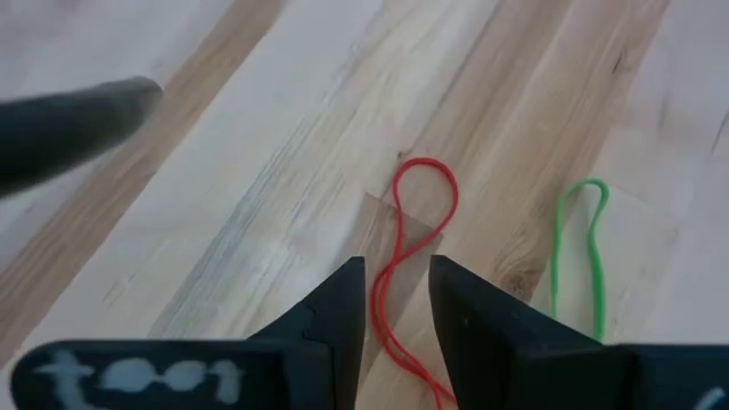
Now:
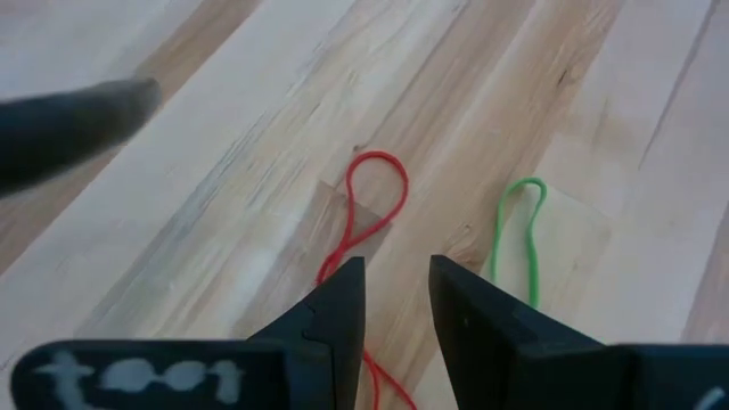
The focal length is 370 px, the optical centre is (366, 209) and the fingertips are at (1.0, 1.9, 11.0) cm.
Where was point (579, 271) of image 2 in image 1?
[647, 277]
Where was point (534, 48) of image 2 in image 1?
[583, 35]
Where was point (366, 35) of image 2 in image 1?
[401, 33]
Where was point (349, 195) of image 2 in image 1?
[396, 205]
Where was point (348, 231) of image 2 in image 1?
[399, 244]
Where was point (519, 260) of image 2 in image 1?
[582, 267]
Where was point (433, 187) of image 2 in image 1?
[484, 193]
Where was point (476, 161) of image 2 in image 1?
[528, 162]
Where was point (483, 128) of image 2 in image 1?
[533, 126]
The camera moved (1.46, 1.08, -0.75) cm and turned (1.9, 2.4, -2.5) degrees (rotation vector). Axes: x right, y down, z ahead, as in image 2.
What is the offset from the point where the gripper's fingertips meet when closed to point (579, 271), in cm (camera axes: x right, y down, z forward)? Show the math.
Match in image 1: (647, 277)
Lens distortion: small
Without the rotation = (647, 277) rotated by (-1.9, -2.4, 2.5) degrees = (622, 299)
Parallax in x = 622 - 579 = 43 px
Pixels from centre = 622 - 366 = 256 px
Depth = (focal length * move right - pixels from centre * move ahead) / parallax = (370 * 1.46 - 256 * (-0.75)) / 43 = (540.2 - (-192)) / 43 = 732.2 / 43 = 17.0 cm
Right of the camera = (x - centre x) * depth / focal length = (579 - 366) * 17.0 / 370 = 9.8 cm
Down from the camera = (y - centre y) * depth / focal length = (271 - 209) * 17.0 / 370 = 2.8 cm
From the fingertips = (right, down, depth) - fingertips = (9.8, 2.8, 17.0) - (1.0, 1.9, 11.0) = (8.8, 0.9, 6.0) cm
Between the fingers? no
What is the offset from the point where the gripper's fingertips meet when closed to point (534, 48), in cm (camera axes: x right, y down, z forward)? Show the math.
Match in image 1: (583, 35)
Lens distortion: small
Without the rotation = (583, 35) rotated by (-1.9, -2.4, 2.5) degrees = (567, 62)
Parallax in x = 567 - 534 = 33 px
Pixels from centre = 567 - 366 = 201 px
Depth = (focal length * move right - pixels from centre * move ahead) / parallax = (370 * 1.46 - 201 * (-0.75)) / 33 = (540.2 - (-150.75)) / 33 = 690.95 / 33 = 20.9 cm
Right of the camera: about 9.6 cm
Down from the camera: about -9.2 cm
From the fingertips = (right, down, depth) - fingertips = (9.6, -9.2, 20.9) - (1.0, 1.9, 11.0) = (8.6, -11.1, 9.9) cm
Between the fingers? no
